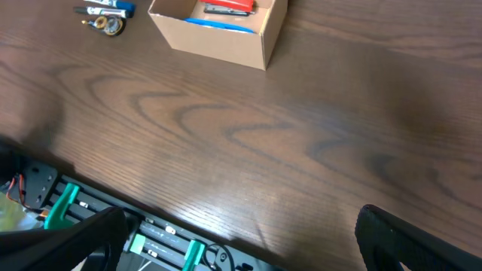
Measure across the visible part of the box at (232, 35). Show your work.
Real size ≈ 19.7 cm
Opposite edges: (163, 35), (277, 35)
Size in pixels = 277 - 163 = 114 px
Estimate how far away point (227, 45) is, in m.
0.395
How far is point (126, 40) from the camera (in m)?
0.497
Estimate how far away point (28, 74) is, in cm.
51.0
